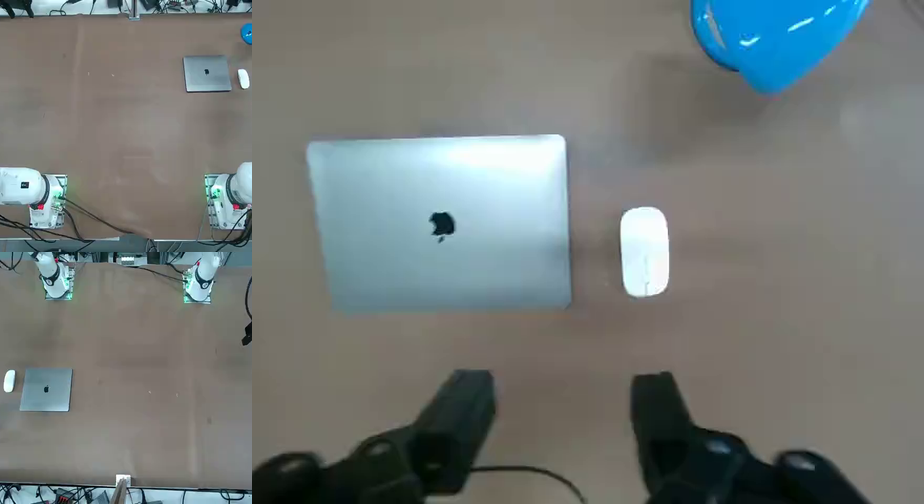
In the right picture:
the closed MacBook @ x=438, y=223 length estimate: 304 millimetres
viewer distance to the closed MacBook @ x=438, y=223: 492 millimetres
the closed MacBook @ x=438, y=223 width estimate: 207 millimetres
